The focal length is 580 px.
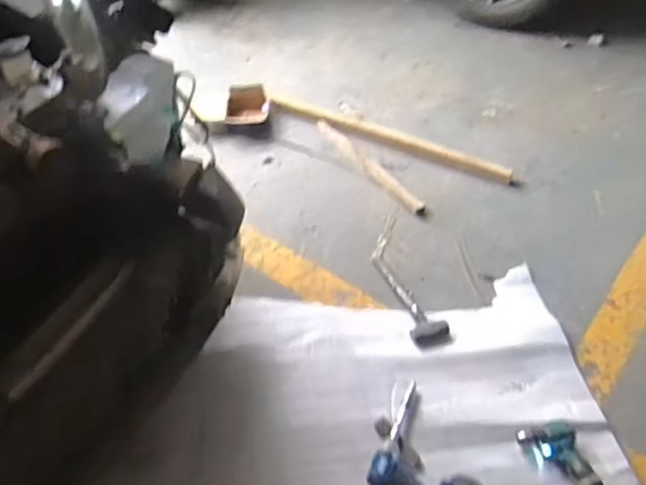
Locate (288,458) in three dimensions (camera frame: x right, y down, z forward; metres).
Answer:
(-0.094, 0.571, 1.522)

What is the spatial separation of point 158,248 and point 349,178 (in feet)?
3.748

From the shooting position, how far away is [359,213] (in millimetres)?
2040

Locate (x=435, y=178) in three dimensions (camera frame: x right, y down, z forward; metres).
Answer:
(0.408, -0.238, 2.169)

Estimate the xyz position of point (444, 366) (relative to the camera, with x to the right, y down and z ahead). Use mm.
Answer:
(340, 352, 1676)

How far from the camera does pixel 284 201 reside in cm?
213.8

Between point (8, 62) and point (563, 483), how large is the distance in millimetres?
1542

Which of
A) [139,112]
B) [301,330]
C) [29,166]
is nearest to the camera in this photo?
[29,166]

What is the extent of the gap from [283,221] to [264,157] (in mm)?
366

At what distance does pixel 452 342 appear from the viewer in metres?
1.701

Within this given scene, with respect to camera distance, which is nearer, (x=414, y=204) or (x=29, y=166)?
(x=29, y=166)

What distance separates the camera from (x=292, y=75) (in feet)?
9.139

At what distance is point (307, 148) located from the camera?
7.533 ft

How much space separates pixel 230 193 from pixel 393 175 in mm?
972

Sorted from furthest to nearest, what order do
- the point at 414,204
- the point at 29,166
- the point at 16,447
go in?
the point at 414,204 → the point at 16,447 → the point at 29,166

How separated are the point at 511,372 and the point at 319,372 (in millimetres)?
528

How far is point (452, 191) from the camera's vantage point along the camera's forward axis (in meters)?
2.125

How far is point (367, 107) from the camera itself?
8.386 feet

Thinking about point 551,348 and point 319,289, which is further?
point 319,289

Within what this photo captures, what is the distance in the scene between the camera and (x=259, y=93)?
2390mm

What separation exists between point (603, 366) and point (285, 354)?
0.890 metres

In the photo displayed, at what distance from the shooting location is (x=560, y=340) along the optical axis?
5.452 feet
